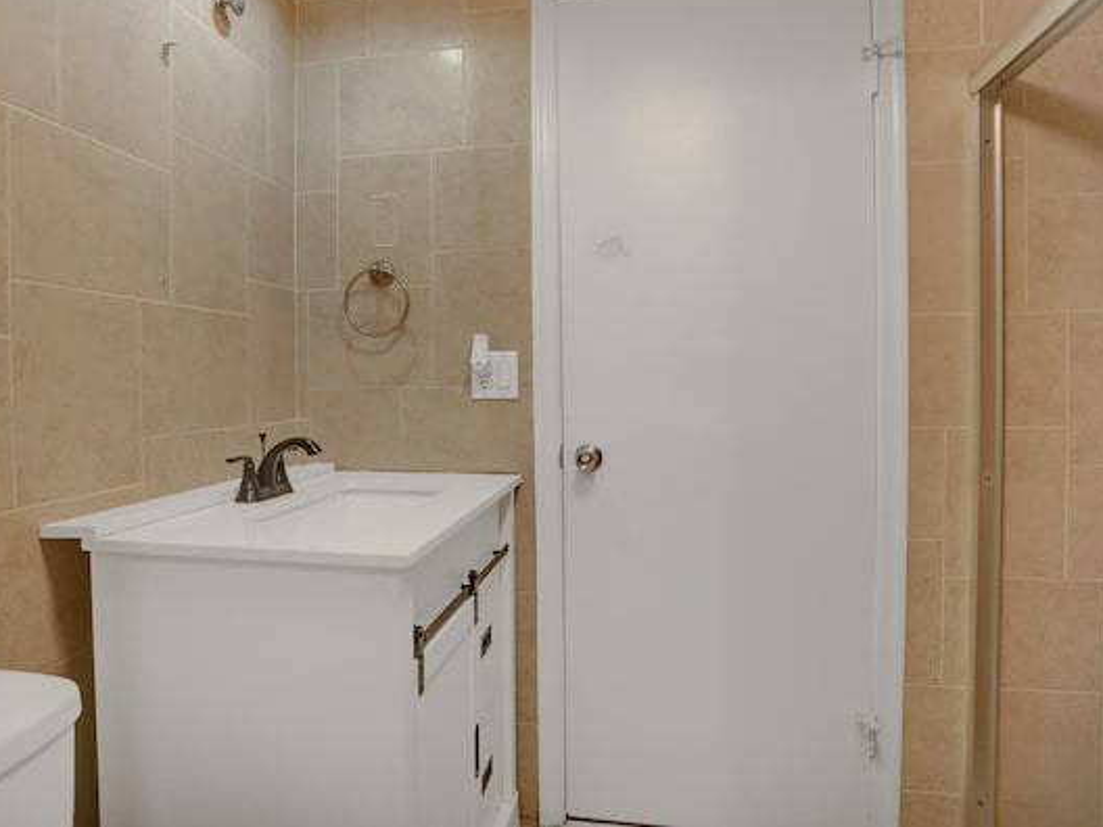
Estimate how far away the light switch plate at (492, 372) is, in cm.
169.7
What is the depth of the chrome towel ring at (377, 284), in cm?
174.3
